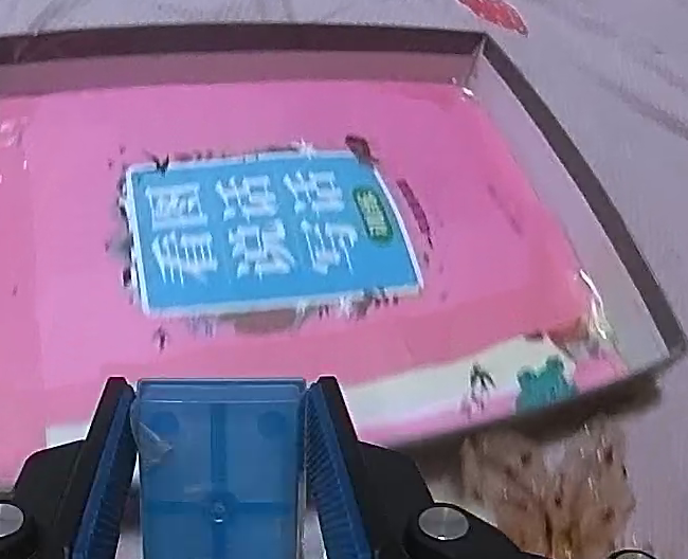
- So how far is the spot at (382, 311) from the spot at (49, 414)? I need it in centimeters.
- Just about 14.2 cm.
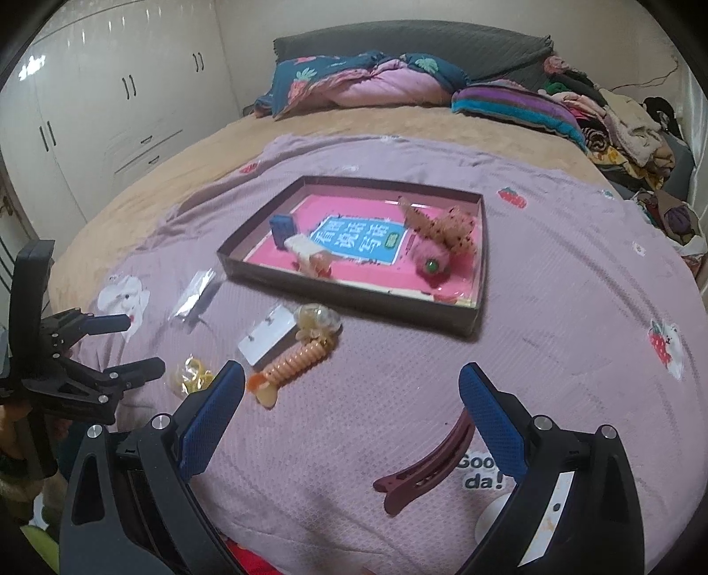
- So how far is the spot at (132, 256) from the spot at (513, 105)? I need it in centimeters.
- Just about 135.4 cm.
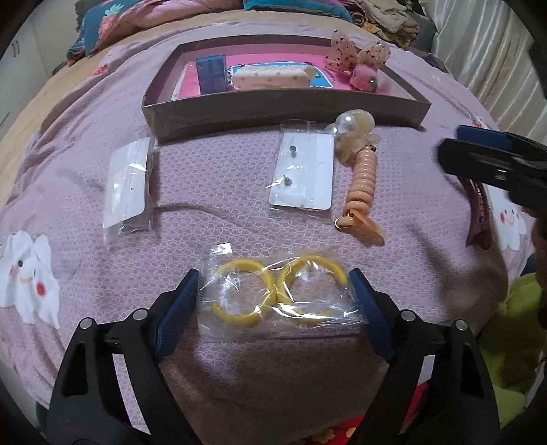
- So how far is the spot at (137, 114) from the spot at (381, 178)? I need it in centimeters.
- Just about 25.3 cm.
